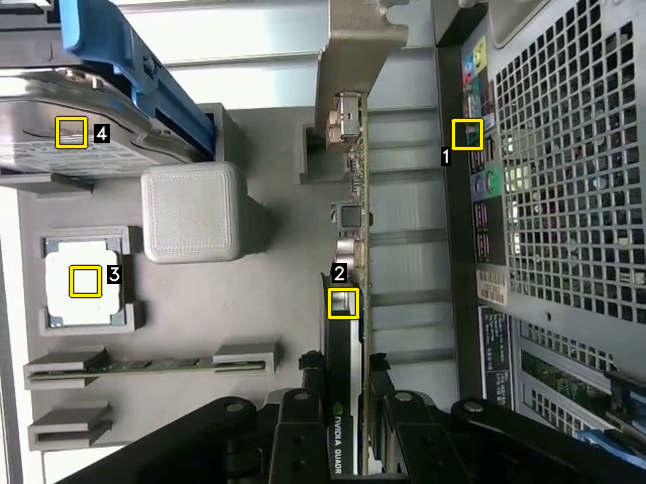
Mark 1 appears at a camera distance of 23.7 centimetres.
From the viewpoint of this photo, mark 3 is 23.5 centimetres away.
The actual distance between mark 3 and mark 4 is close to 12.1 centimetres.
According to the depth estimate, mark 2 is 14.4 centimetres from the camera.
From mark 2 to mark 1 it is 15.0 centimetres.
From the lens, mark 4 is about 14.4 centimetres away.
